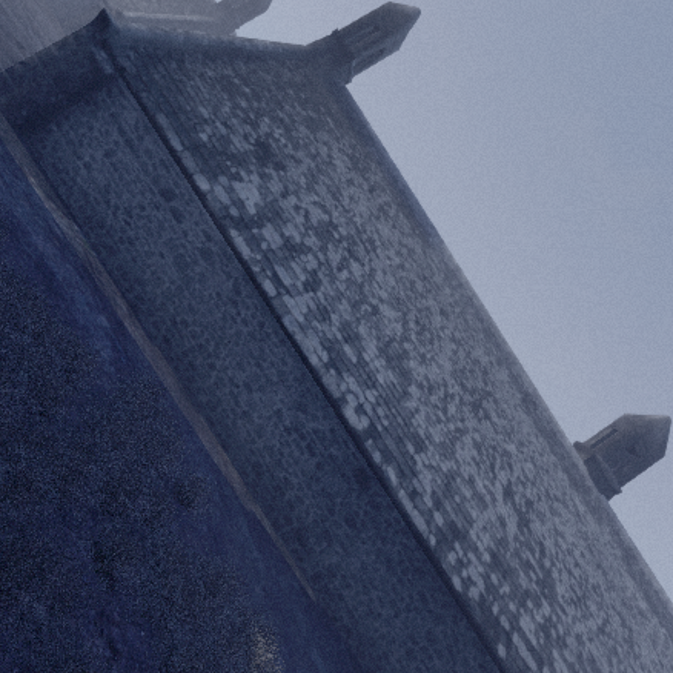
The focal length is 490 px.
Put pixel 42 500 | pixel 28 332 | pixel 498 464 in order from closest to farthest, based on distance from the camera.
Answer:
pixel 42 500
pixel 28 332
pixel 498 464

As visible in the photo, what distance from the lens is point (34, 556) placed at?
4.83 metres

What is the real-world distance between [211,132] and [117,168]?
2.51 m

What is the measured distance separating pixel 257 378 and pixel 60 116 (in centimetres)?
791

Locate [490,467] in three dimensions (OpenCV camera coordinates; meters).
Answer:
(4.72, 3.89, 15.41)

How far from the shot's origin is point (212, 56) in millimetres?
13530

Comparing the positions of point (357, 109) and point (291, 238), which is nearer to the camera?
point (291, 238)

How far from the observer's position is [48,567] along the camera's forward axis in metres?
5.01

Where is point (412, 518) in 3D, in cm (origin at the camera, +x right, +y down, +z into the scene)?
(186, 431, 1247)

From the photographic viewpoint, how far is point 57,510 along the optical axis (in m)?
6.03

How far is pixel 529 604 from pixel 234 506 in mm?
8940

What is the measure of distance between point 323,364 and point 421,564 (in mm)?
5435

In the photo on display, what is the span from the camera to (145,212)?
11.8 metres

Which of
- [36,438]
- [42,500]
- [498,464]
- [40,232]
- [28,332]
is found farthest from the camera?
[498,464]

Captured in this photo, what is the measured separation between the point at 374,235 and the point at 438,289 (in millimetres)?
3293

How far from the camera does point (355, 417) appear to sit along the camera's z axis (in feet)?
40.7

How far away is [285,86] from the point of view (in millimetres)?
15292

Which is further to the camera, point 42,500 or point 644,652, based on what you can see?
point 644,652

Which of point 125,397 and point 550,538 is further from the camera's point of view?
point 550,538

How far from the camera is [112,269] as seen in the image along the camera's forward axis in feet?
38.9

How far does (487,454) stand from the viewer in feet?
51.1

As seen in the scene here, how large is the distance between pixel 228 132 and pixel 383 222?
5896 mm

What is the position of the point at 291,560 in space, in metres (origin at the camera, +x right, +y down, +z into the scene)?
(-1.05, 5.19, 12.42)
